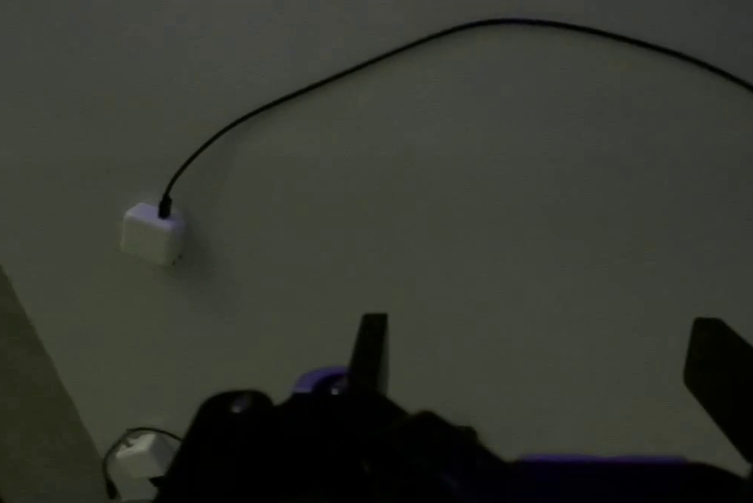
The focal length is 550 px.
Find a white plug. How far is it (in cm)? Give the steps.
Position in the image: (151, 239)
Edges: (146, 260), (157, 210)
Size in the image = sqrt((157 - 146)^2 + (260 - 210)^2) = 51 px
Real size ≈ 4.7 cm
Depth = focal length * real size / size in the image = 550 * 4.7 / 51 = 50.7 cm
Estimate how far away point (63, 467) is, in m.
1.62
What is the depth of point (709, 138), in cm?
44.4
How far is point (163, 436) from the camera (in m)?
0.63
